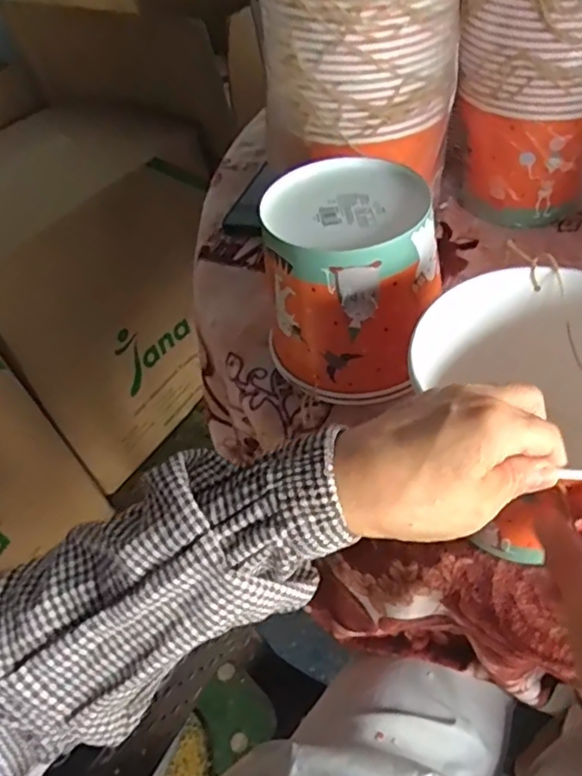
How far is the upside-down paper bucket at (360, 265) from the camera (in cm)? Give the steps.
Edge pixels: (349, 156), (349, 403)
Actual span ≈ 20.2 cm
Apparent span = 403 − 156 = 247 px
Focal length ≈ 610 px
Depth = focal length × actual span / apparent span = 610 × 20.2 / 247 = 49.9 cm
